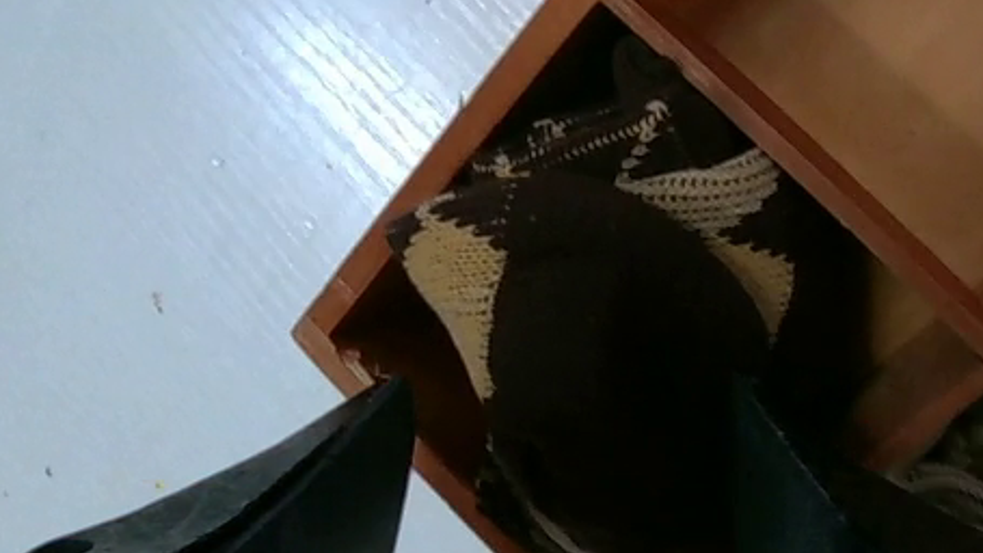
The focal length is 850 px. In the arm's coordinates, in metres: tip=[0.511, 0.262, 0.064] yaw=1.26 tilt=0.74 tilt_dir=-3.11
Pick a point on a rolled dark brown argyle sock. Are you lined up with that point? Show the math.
Rolled dark brown argyle sock: at (601, 363)
Spot straight below the gripper: (566, 399)
Error right in the image ≈ 0.014 m
Error up in the image ≈ 0.013 m
Image right, in the arm's axes = (cos(yaw), sin(yaw)) = (cos(1.26), sin(1.26)) = (0.306, 0.952)
Image up, in the arm's axes = (-sin(yaw), cos(yaw)) = (-0.952, 0.306)
Move = error right × image right + error up × image up = 0.014 × (0.306, 0.952) + 0.013 × (-0.952, 0.306) = (-0.008, 0.017) m
New position = tip + move = (0.511, 0.262) + (-0.008, 0.017) = (0.503, 0.279) m
Length of the move = √((-0.008)² + 0.017²) = 0.019 m
Lined up (within 0.02 m)? 0.019 < 0.02, so yes
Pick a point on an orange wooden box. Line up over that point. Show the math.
Orange wooden box: at (526, 72)
Spot straight below the gripper: (566, 399)
Error right in the image ≈ -0.005 m
Error up in the image ≈ 0.055 m
Image right, in the arm's axes = (cos(yaw), sin(yaw)) = (cos(1.26), sin(1.26)) = (0.306, 0.952)
Image up, in the arm's axes = (-sin(yaw), cos(yaw)) = (-0.952, 0.306)
Move = error right × image right + error up × image up = -0.005 × (0.306, 0.952) + 0.055 × (-0.952, 0.306) = (-0.054, 0.012) m
New position = tip + move = (0.511, 0.262) + (-0.054, 0.012) = (0.457, 0.274) m
Length of the move = √((-0.054)² + 0.012²) = 0.055 m
Lined up before the move (within 0.02 m)? 0.055 ≥ 0.02, so no
